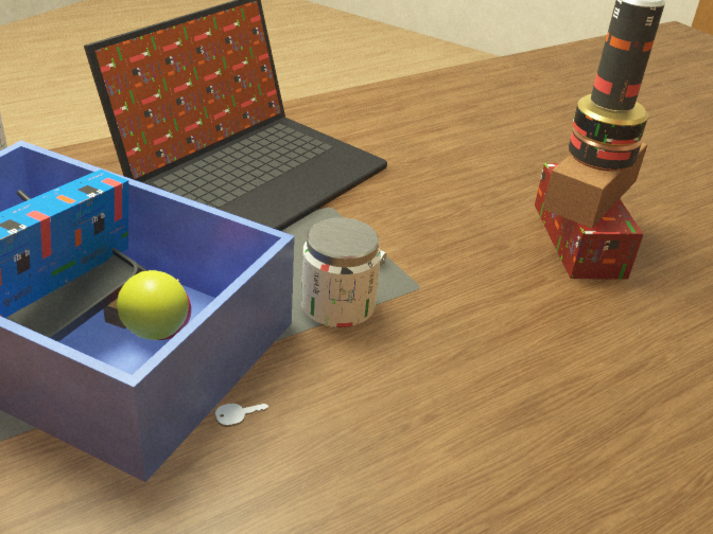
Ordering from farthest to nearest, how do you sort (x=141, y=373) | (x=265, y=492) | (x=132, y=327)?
(x=132, y=327), (x=265, y=492), (x=141, y=373)

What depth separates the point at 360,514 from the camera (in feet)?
2.362

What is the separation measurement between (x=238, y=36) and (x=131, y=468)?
2.369 ft

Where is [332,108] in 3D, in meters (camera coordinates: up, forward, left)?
(0.271, 1.388, 0.041)

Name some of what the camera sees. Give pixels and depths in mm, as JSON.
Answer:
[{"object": "jar", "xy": [340, 272], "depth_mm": 871}, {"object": "key", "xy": [236, 413], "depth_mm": 801}]

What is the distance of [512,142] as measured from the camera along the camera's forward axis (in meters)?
1.333

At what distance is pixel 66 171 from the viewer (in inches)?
37.42

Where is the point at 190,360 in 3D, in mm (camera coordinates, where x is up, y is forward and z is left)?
(-85, 733, 150)

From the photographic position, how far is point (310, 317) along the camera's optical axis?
923 mm

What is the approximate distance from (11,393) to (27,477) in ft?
0.272

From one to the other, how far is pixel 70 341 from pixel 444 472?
0.418m

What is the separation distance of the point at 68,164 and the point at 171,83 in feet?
0.823

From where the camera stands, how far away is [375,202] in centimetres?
114.9

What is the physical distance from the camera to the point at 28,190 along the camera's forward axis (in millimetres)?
999

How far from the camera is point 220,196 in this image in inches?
43.63

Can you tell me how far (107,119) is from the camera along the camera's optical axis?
1072 mm

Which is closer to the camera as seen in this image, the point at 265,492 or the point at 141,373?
the point at 141,373
